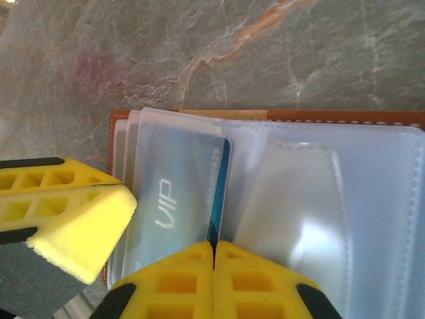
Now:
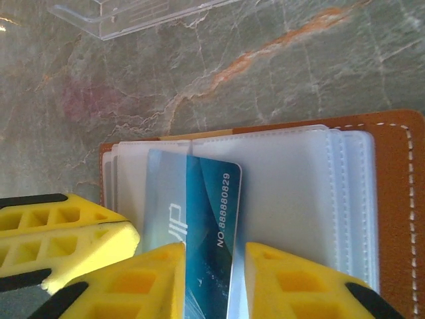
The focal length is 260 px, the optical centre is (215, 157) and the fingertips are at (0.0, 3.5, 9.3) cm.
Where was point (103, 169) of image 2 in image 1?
[114, 138]
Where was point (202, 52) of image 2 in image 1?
[225, 6]
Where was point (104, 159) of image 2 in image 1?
[116, 127]
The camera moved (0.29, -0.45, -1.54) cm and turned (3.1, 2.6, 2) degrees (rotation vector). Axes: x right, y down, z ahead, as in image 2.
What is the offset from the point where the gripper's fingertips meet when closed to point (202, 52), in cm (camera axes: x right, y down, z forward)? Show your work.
Match in image 1: (225, 6)
Lens distortion: small
Without the rotation = (225, 6) rotated by (-3.1, -2.6, -2) degrees = (208, 24)
Parallax in y = 24 - 52 = -28 px
Pixels from centre = 24 - 157 = -133 px
Depth = (focal length · move down - pixels from centre · move ahead) / parallax = (260 · (-0.45) - (-133) · (-1.54)) / (-28) = (-117 - 204.82) / (-28) = -321.82 / (-28) = 11.5 cm
Right of the camera = (x - centre x) · depth / focal length = (202 - 215) · 11.5 / 260 = -0.6 cm
Down from the camera = (y - centre y) · depth / focal length = (52 - 157) · 11.5 / 260 = -4.6 cm
Offset = (right, down, depth) - fingertips = (-0.6, -4.6, 11.5) - (0.0, 3.5, 9.3) = (-0.6, -8.1, 2.2) cm
Between the fingers? no
